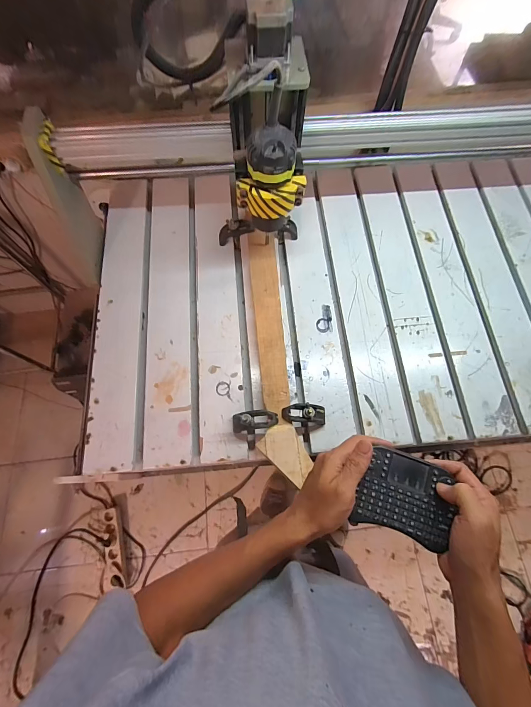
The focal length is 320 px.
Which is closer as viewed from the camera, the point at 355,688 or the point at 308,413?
the point at 355,688

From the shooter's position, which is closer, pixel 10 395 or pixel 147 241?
pixel 147 241

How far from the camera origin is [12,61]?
89.2cm

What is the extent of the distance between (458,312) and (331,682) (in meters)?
0.670

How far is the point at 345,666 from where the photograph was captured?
26.9 centimetres

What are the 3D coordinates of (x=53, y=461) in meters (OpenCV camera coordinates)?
(-0.880, 0.447, 1.327)

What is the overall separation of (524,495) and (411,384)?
110.5 cm

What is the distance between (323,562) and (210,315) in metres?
0.480

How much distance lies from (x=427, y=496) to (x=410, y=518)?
1.31 inches

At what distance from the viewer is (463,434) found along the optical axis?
60.1 centimetres

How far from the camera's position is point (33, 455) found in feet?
4.417

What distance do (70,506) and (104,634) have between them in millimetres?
1246

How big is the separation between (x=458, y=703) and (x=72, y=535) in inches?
53.41

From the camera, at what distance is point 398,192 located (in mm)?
796

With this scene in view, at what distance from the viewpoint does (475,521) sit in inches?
12.97

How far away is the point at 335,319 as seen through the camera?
680 mm

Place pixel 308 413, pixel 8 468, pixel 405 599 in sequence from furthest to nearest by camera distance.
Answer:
pixel 8 468, pixel 405 599, pixel 308 413

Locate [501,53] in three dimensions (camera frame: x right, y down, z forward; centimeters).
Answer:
(64.2, -81.6, 87.0)

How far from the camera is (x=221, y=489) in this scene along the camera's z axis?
4.236ft

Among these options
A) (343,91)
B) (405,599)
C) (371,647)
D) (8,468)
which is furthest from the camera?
(8,468)

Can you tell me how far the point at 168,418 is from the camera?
1.975 feet

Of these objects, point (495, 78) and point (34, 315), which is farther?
point (34, 315)

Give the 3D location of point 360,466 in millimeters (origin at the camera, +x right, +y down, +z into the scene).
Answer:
(107, 127, 360)
